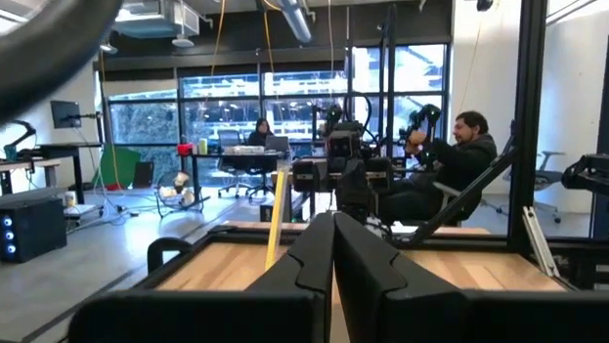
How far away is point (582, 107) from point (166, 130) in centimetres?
520.5

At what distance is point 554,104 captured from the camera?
11.352 feet

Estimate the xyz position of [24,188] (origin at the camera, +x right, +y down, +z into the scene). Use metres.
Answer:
(-3.042, 0.181, 3.408)

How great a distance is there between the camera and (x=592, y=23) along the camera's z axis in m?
3.068

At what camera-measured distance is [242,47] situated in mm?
4544

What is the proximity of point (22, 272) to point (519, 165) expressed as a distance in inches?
139.15

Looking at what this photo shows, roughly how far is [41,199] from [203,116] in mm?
2326

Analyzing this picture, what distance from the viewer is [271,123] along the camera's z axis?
460.7 centimetres

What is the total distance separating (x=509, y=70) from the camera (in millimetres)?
3658

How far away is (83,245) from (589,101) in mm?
5290

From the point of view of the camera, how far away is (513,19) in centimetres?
358.9

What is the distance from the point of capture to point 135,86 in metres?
4.859

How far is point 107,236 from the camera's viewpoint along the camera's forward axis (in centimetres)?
345.5

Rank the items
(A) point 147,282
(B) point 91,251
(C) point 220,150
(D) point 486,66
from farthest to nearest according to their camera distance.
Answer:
(C) point 220,150 > (D) point 486,66 > (B) point 91,251 > (A) point 147,282

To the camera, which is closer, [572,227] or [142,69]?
[572,227]

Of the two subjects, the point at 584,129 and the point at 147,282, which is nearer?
the point at 147,282

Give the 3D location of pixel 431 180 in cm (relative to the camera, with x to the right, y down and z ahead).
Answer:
(91.5, 6.4, 227.2)

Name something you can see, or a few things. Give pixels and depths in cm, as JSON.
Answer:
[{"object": "table", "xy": [450, 272], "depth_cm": 62.1}]
